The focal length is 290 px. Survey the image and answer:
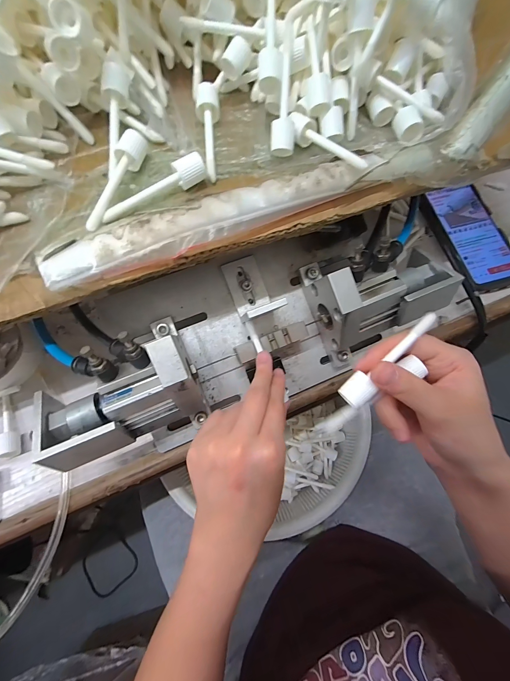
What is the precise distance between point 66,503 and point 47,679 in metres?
0.60

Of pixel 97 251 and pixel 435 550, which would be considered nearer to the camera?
pixel 97 251

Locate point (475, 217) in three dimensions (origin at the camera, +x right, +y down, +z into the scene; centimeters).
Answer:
(30.2, -16.7, 38.8)

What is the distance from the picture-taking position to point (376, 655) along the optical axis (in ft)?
0.73

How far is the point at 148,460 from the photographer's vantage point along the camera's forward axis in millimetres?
285

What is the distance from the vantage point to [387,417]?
0.656 ft

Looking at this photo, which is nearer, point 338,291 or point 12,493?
point 338,291

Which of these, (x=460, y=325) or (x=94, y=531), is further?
(x=94, y=531)

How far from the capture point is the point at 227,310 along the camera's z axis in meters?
0.29

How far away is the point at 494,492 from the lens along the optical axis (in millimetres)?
200

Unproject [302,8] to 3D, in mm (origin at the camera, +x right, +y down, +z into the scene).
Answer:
(34, -238, 209)

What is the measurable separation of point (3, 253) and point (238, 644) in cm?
46.4

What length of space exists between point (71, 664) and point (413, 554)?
27.60 inches

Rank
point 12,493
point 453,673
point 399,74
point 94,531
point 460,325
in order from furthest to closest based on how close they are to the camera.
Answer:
point 94,531 → point 460,325 → point 12,493 → point 399,74 → point 453,673

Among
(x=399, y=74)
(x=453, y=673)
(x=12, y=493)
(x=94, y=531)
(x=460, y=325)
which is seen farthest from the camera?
(x=94, y=531)

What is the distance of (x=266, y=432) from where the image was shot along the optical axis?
198 millimetres

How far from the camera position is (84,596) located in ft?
2.69

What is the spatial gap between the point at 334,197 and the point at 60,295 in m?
0.21

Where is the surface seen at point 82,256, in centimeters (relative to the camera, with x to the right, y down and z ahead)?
(-11.5, -5.6, 19.4)

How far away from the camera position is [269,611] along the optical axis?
0.34 meters

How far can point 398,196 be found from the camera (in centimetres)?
23.3

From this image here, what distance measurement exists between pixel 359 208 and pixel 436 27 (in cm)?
13.2

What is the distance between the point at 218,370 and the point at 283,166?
7.50 inches
